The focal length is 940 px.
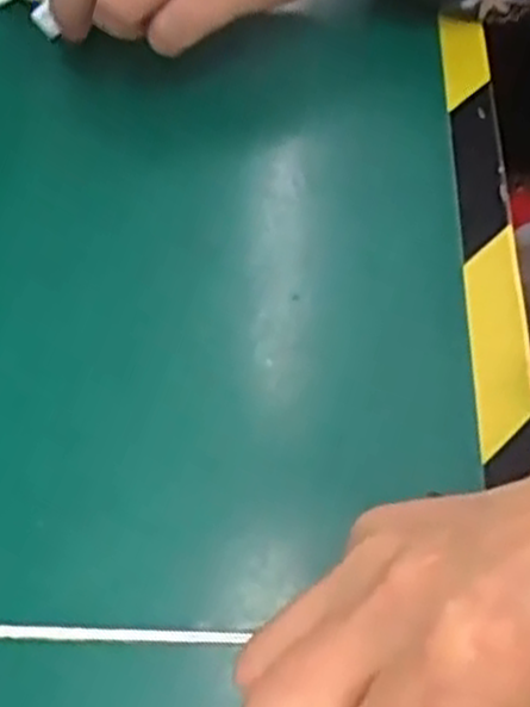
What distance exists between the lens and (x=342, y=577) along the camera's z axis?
0.229 metres

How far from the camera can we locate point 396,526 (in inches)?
9.18

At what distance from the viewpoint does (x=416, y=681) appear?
7.62 inches

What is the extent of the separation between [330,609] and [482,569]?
3.9cm

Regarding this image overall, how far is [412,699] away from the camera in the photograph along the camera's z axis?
19.4 centimetres

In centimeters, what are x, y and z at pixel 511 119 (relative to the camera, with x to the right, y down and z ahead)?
(17.6, -16.8, 67.7)

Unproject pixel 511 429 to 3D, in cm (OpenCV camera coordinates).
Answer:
(7.6, 2.3, 29.4)

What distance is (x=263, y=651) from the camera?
0.230m

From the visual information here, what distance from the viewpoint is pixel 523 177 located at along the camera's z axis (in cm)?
77.5

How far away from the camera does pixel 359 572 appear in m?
0.226

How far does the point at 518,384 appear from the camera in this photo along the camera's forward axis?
1.001 feet

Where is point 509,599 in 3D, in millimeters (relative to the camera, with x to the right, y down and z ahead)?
(50, 51, 199)

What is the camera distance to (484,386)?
11.92 inches

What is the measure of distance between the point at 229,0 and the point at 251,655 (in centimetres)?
23.7
